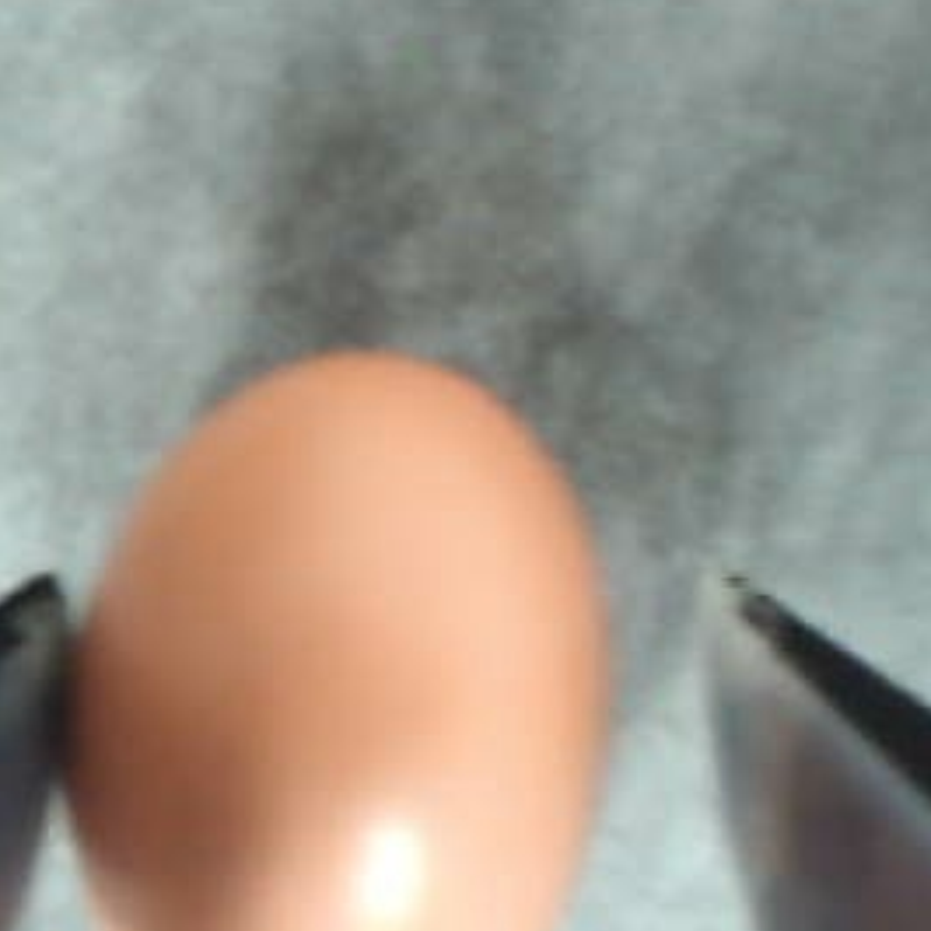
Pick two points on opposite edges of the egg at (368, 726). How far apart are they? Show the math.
Real size ≈ 4.0 cm
Edge pixels: (70, 711), (605, 739)
Size in the image = sqrt((605 - 70)^2 + (739 - 711)^2) = 536 px
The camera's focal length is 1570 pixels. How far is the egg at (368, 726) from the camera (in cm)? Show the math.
Depth = focal length * real size / size in the image = 1570 * 4.0 / 536 = 11.7 cm
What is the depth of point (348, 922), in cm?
10.9
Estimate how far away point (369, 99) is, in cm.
14.2
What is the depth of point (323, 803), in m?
0.11
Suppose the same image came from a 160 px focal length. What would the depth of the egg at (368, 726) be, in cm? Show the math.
Depth = focal length * real size / size in the image = 160 * 4.0 / 536 = 1.2 cm
